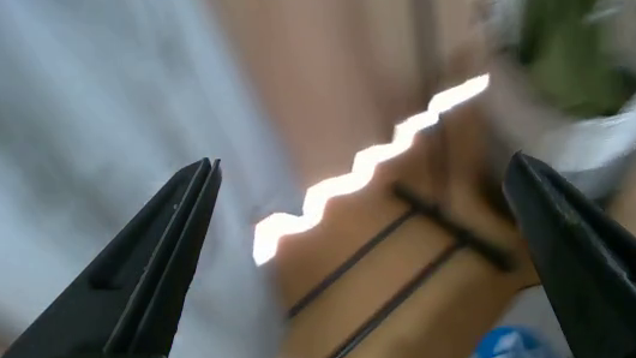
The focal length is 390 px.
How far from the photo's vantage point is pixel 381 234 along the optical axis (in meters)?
1.04

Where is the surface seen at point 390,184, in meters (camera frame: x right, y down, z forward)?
(0.210, 0.015, 1.150)

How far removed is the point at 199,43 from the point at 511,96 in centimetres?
52.2

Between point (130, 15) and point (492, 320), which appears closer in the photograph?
point (130, 15)

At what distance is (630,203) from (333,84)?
0.77 m

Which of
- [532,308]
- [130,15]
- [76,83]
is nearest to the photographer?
[76,83]

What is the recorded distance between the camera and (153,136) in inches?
16.62

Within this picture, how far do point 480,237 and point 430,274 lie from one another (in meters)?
0.15

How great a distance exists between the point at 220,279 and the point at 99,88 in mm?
266

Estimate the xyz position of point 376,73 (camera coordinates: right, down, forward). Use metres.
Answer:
(0.158, -0.290, 1.084)

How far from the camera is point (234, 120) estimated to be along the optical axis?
619 millimetres

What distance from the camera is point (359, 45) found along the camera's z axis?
1003mm

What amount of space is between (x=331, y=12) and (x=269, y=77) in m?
0.21

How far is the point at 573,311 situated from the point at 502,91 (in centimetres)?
67.5

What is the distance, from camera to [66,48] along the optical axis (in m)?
0.34

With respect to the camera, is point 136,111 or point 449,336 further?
point 449,336

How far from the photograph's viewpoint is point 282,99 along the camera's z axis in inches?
37.06

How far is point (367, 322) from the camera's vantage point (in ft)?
2.89

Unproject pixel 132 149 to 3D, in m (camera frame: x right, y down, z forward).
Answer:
(-0.185, -0.029, 0.395)

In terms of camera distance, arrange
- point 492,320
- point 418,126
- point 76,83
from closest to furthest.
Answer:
point 76,83, point 492,320, point 418,126

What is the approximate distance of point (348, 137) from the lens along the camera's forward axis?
1140 mm

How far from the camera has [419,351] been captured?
0.81 m

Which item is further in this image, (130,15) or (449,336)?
(449,336)
